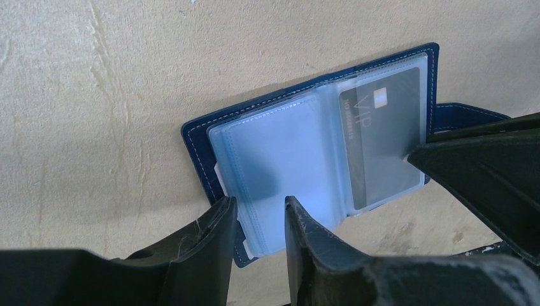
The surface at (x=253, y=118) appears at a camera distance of 5.6 inches.
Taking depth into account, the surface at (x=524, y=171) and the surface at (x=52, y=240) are 9.4 inches apart.
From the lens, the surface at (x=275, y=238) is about 6.9 inches away.
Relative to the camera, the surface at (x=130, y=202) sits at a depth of 5.8 inches.
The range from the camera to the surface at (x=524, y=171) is 5.1 inches.
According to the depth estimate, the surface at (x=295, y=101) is 5.7 inches from the camera.
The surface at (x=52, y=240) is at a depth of 5.6 inches.
